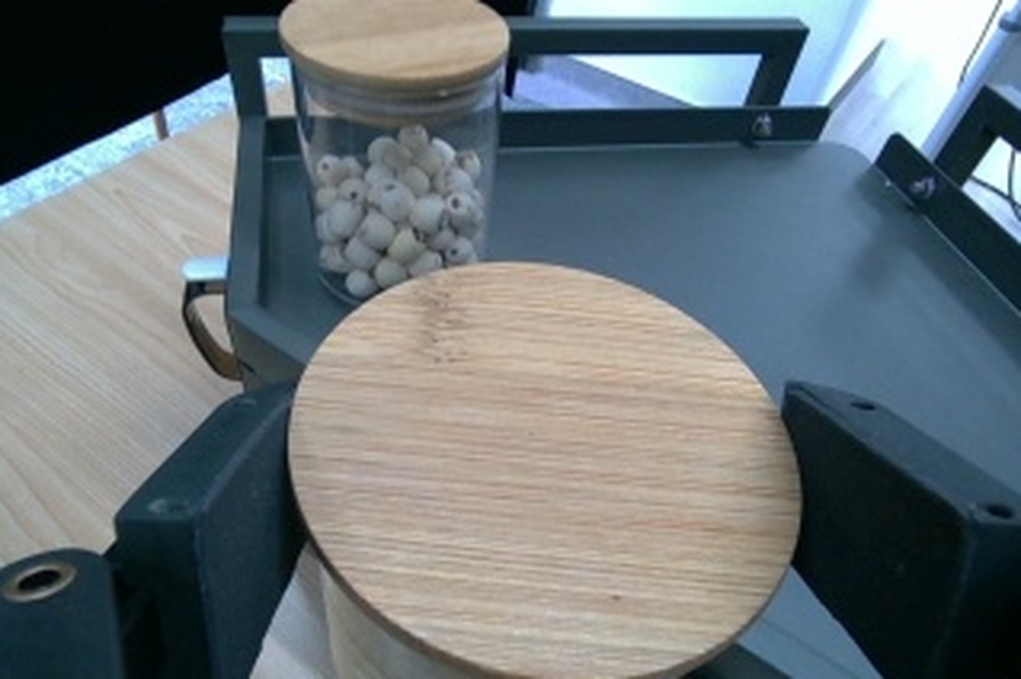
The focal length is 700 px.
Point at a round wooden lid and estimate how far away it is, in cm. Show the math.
Pixel: (548, 485)
Endpoints: (292, 475), (795, 475)
Span in the image = 795 − 292 = 503 px
Actual span ≈ 6.0 cm
Depth = focal length × actual span ÷ span in the image = 700 × 6.0 ÷ 503 = 8.3 cm
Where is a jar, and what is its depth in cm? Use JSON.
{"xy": [398, 59], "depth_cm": 18.8}
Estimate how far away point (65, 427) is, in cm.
35.6
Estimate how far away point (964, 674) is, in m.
0.068
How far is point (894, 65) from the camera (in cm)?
206.0
